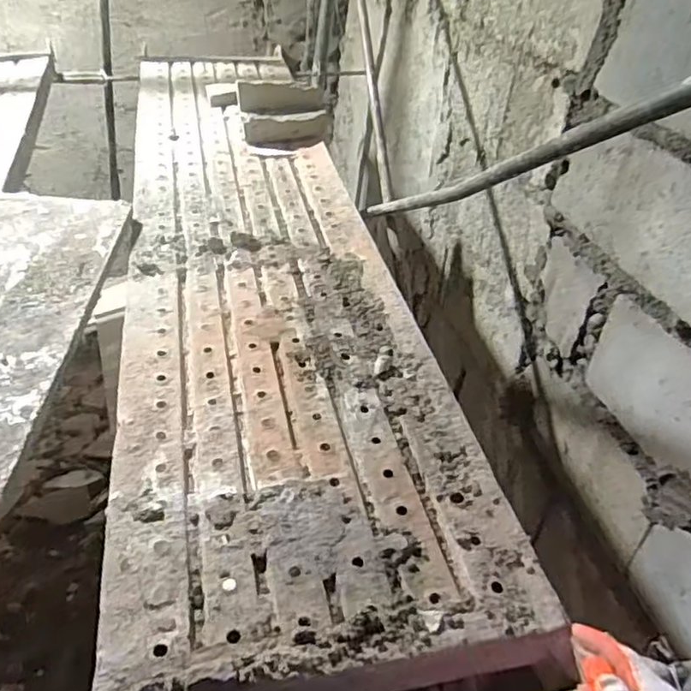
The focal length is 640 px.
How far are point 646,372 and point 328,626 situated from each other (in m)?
0.67

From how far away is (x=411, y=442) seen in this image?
750mm

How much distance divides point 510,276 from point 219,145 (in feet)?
2.25

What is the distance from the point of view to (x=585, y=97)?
41.69 inches

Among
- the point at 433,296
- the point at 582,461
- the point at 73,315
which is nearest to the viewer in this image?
the point at 73,315

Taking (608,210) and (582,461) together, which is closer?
(608,210)

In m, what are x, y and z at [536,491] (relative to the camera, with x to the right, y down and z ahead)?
(0.387, 0.292, 1.334)

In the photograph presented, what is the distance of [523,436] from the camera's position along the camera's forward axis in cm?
135.7

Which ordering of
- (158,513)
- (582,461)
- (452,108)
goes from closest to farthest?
(158,513) → (582,461) → (452,108)

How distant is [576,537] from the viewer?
1218 millimetres

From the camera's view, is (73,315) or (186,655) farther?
(73,315)

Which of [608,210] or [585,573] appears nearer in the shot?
[608,210]

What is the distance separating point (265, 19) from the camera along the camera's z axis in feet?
7.06

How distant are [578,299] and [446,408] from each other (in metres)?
0.47

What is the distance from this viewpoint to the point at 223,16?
2.14 metres

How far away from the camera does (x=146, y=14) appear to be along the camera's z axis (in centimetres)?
209.0

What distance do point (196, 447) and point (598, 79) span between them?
85.2 cm

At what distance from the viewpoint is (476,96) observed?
139.2 centimetres

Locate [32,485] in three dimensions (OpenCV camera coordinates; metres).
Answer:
(-0.793, 0.353, 1.661)

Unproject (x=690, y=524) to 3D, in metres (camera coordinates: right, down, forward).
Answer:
(0.487, 0.250, 0.933)

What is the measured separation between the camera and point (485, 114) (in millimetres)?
1367

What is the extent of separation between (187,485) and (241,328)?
0.28m

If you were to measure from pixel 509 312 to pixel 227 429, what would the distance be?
784 mm
